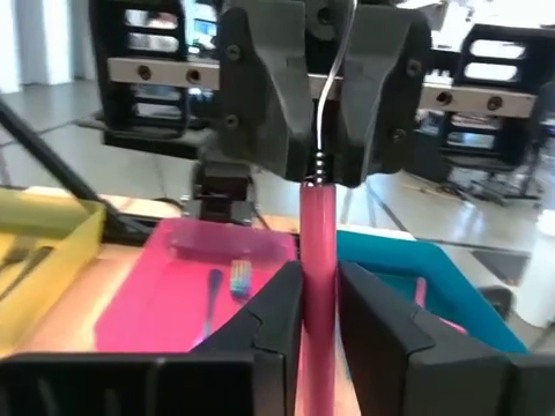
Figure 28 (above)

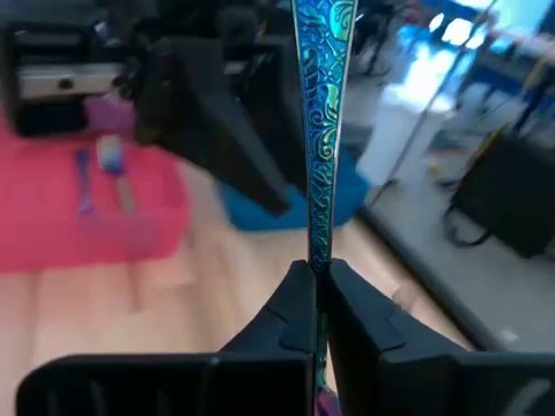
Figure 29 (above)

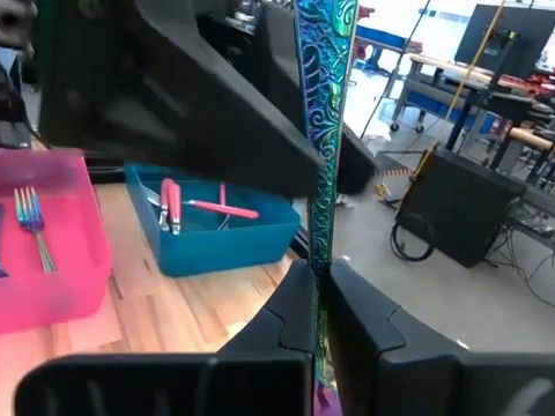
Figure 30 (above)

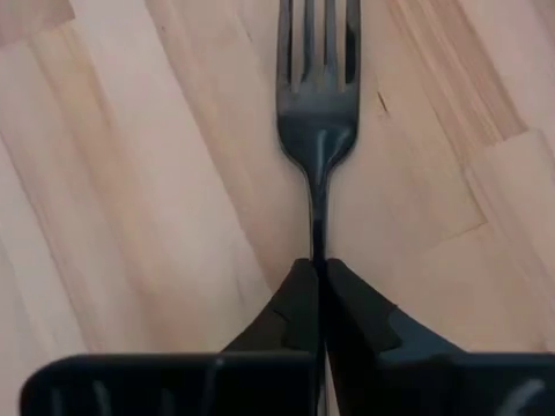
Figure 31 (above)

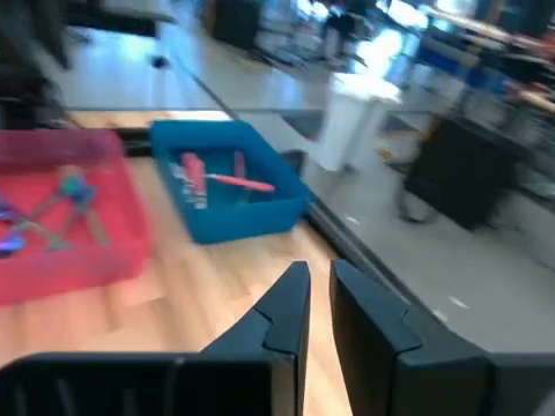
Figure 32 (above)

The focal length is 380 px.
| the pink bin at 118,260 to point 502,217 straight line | 109.3 inches |
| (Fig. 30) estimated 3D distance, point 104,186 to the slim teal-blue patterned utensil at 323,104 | 22.4 inches |
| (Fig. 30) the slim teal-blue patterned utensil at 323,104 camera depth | 3.3 inches |
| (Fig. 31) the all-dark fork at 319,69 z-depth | 4.2 inches |
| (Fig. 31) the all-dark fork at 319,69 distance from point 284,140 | 0.9 inches |
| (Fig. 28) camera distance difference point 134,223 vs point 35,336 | 7.7 inches |
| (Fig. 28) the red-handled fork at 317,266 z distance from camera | 3.8 inches |
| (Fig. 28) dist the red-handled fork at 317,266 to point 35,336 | 15.9 inches |
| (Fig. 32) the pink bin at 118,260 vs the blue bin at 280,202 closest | The pink bin |
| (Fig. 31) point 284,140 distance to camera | 4.1 inches |
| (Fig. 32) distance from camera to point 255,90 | 138.8 inches |
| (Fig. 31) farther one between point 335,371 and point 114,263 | Point 114,263 |
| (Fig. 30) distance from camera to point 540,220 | 96.2 inches |
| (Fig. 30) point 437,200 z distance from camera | 90.3 inches |
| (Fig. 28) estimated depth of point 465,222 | 132.1 inches |
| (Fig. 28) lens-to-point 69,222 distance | 21.5 inches |
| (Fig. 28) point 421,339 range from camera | 2.4 inches |
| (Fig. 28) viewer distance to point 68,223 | 21.5 inches |
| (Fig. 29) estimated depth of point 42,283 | 13.0 inches |
